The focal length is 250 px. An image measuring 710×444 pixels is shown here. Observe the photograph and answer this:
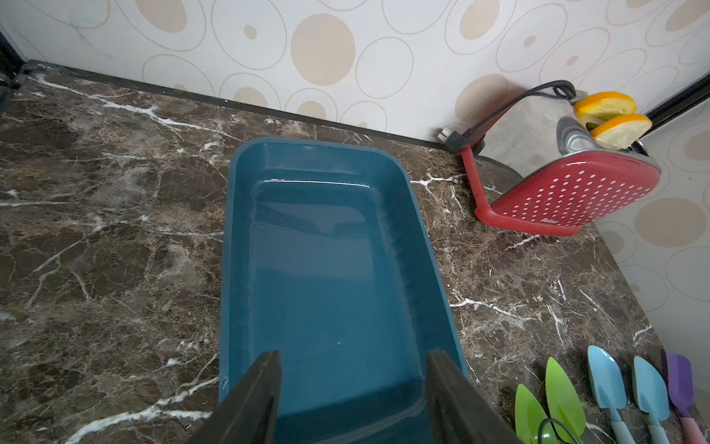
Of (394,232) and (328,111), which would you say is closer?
(394,232)

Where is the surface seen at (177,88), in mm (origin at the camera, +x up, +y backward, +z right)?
(211, -422, -297)

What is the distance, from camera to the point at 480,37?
41.8cm

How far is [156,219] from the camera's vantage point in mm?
307

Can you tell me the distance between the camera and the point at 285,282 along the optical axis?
32.0cm

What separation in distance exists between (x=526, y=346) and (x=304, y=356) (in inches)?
14.30

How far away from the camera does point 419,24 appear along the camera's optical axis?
391 millimetres

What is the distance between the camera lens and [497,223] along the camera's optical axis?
475 mm

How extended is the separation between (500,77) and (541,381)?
50.4cm

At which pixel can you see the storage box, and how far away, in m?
(327, 269), 0.345 m

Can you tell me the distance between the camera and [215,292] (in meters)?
0.294

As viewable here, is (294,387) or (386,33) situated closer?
(294,387)

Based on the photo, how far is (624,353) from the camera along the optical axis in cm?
47.0

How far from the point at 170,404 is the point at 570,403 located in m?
0.535

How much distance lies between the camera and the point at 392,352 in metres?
0.325

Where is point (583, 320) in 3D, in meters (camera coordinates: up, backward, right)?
(-0.176, -0.473, 0.442)

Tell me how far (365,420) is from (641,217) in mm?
794

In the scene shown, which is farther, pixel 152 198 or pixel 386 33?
pixel 386 33
